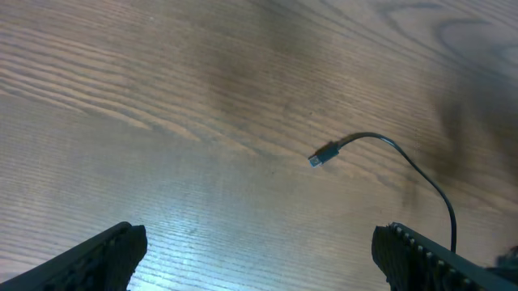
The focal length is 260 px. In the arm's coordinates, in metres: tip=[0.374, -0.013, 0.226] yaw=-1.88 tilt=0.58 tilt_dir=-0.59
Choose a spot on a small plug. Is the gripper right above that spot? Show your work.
Small plug: pixel (328, 152)
Where the gripper would land: (225, 191)
Offset right in the picture ≈ 0.133 m
Offset up in the picture ≈ 0.052 m
Picture right, in the arm's axes = (cos(yaw), sin(yaw)) = (cos(-1.88), sin(-1.88)) = (-0.304, -0.953)
Picture up, in the arm's axes = (-sin(yaw), cos(yaw)) = (0.953, -0.304)
Move = offset right · picture right + offset up · picture up = 0.133 · (-0.304, -0.953) + 0.052 · (0.953, -0.304) = (0.009, -0.143) m
Target = tip + move = (0.374, -0.013) + (0.009, -0.143) = (0.383, -0.156) m
Distance to move = √(0.009² + (-0.143)²) = 0.143 m
Lined up (within 0.02 m)? 0.143 ≥ 0.02, so no
